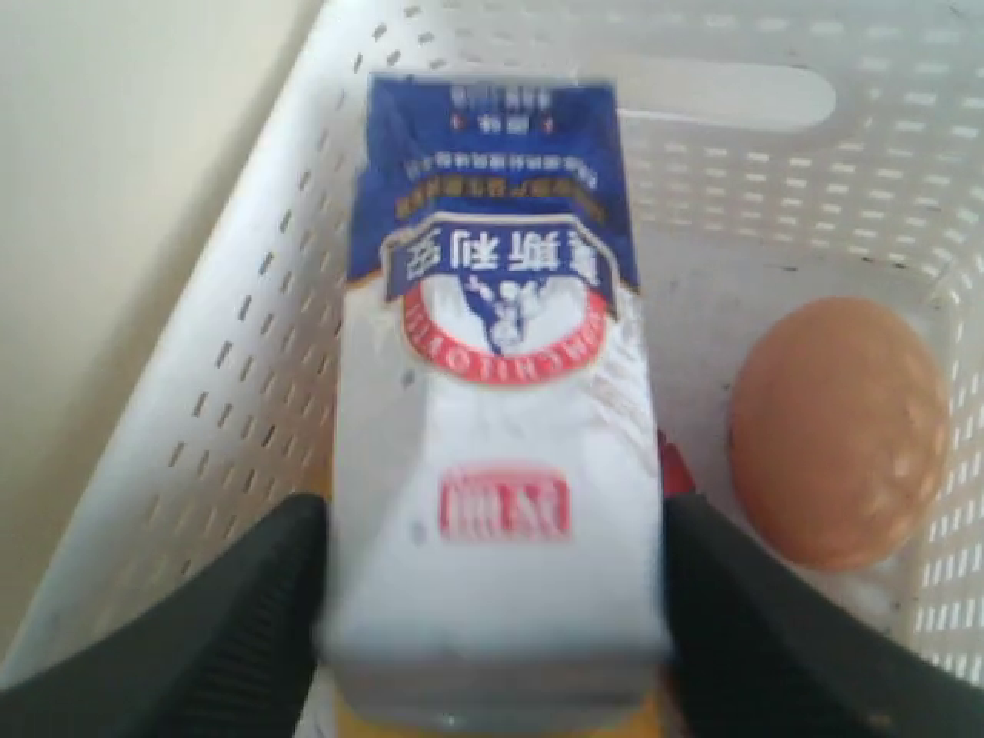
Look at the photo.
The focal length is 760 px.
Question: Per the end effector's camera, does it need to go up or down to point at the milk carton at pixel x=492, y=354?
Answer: Up

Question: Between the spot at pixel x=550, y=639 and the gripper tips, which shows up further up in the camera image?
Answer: The gripper tips

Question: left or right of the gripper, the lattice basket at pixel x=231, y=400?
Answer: Left

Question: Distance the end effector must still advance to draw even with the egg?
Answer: 3.0 cm

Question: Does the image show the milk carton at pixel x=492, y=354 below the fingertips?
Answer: No

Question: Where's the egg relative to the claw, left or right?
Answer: Right

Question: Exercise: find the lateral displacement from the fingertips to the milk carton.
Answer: Left by 0.1 cm

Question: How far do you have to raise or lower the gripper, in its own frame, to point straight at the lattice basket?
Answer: Up by 1.0 cm

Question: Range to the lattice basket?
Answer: 14.9 cm

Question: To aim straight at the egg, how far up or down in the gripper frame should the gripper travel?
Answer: Up by 0.6 cm

